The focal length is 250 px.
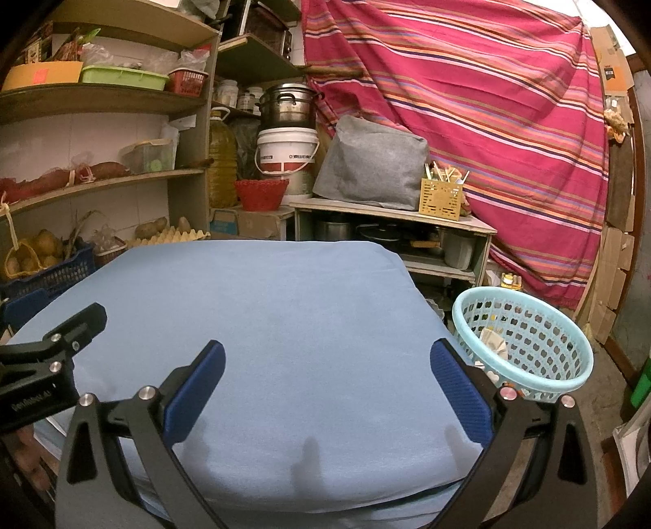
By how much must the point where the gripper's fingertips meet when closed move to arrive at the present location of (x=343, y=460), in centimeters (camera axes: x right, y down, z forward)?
(1.1, 10.4, 1.3)

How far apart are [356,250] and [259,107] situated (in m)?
0.943

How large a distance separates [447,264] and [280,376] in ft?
2.888

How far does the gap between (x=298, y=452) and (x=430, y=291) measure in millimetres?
1068

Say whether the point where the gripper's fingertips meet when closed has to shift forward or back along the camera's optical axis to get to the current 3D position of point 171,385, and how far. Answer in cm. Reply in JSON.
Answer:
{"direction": "back", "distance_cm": 6.1}

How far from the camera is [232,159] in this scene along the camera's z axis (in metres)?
1.049

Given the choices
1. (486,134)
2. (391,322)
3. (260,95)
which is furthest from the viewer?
(260,95)

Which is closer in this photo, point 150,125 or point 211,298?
point 211,298

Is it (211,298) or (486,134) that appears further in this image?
(486,134)

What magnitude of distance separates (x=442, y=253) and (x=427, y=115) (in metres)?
0.653

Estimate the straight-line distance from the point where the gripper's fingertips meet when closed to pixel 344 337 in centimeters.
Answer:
16.6

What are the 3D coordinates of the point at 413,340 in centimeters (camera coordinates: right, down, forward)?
(10.3, 8.7, 27.7)

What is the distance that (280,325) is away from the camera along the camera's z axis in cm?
30.5

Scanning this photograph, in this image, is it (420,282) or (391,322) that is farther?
(420,282)

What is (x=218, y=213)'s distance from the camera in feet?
3.064

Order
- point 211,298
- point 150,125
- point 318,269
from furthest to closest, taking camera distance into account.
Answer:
point 150,125, point 318,269, point 211,298

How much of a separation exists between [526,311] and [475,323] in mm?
109

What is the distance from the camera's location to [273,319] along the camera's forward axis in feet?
1.039

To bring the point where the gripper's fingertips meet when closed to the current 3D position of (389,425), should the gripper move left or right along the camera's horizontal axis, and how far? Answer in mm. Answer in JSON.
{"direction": "right", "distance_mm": 50}

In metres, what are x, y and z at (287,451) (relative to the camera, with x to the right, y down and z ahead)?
(-0.029, 0.137, 0.148)

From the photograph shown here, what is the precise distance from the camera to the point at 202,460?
12.7 cm

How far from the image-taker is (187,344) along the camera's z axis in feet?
0.831

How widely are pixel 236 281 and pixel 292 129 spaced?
86.8 centimetres

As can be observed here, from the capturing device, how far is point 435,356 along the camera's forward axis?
0.330ft

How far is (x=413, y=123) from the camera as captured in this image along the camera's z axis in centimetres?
100.7

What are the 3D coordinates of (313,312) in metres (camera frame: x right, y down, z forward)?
(-0.017, 0.061, 0.338)

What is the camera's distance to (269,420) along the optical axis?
174 mm
